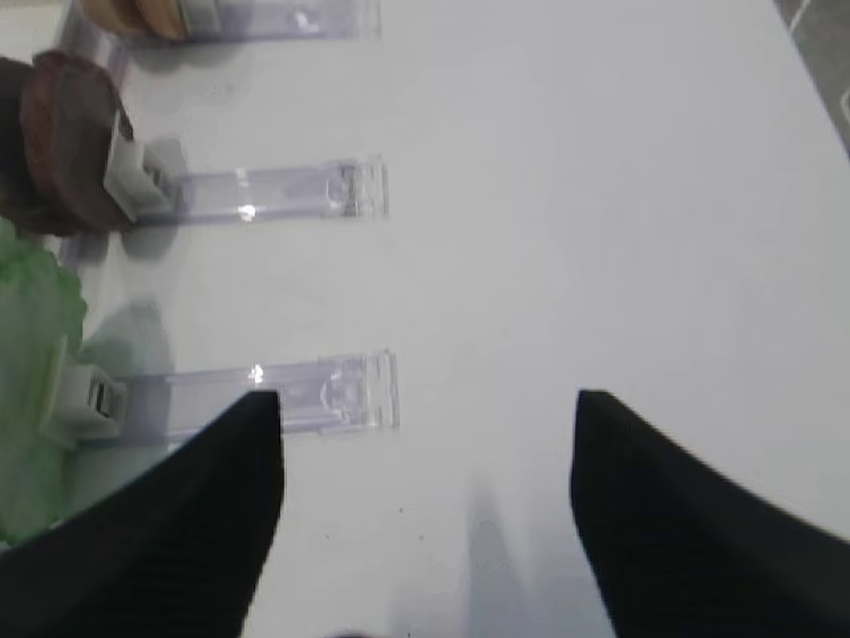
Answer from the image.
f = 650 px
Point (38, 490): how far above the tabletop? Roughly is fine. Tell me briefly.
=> It's 3 cm up.
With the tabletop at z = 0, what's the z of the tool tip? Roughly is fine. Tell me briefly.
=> The drop is 18 cm.
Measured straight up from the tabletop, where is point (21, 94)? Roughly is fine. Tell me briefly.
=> It's 9 cm up.
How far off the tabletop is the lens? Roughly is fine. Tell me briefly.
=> It's 30 cm up.
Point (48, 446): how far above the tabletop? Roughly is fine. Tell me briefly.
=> Its height is 3 cm.
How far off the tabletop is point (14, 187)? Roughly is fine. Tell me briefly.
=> Its height is 6 cm.
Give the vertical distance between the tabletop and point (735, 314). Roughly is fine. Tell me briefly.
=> It's 0 cm up.
